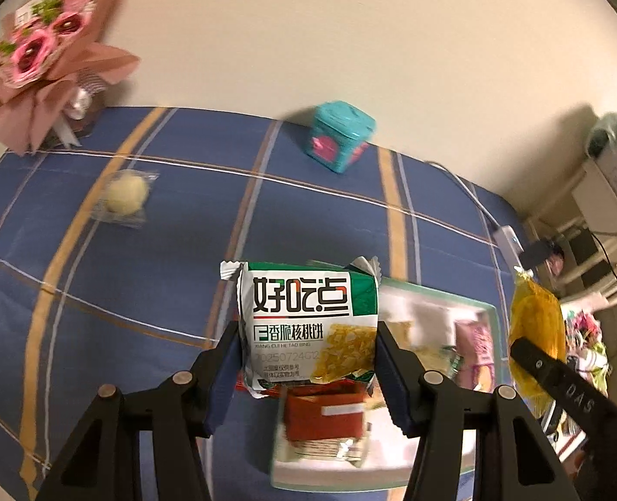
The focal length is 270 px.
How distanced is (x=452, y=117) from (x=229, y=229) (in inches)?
17.23

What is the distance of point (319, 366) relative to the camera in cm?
10.0

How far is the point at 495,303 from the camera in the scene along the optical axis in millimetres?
362

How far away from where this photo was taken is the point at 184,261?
10.75 inches

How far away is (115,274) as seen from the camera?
24.2 centimetres

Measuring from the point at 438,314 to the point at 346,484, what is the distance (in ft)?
0.79

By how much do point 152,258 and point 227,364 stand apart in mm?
236

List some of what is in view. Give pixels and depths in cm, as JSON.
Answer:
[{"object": "red packet", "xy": [323, 411], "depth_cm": 19.5}, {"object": "blue plaid desk", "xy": [133, 264], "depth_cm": 25.4}, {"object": "green-and-white packet", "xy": [310, 325], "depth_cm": 10.3}, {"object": "tray", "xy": [490, 312], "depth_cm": 32.2}, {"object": "round pale snack", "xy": [126, 191], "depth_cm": 25.4}]

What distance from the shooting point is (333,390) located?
209 millimetres

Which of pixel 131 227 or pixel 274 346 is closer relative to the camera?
pixel 274 346

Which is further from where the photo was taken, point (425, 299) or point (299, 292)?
point (425, 299)

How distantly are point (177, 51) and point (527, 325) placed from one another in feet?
1.89

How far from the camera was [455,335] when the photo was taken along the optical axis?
26.4 centimetres

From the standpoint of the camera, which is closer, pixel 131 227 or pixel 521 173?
pixel 131 227

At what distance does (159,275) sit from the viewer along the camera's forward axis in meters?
0.26

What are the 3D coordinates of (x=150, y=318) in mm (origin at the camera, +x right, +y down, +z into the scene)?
(-163, 69, 233)

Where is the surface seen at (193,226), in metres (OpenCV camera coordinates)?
(-0.137, -0.030, 0.296)

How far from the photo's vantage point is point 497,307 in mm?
358
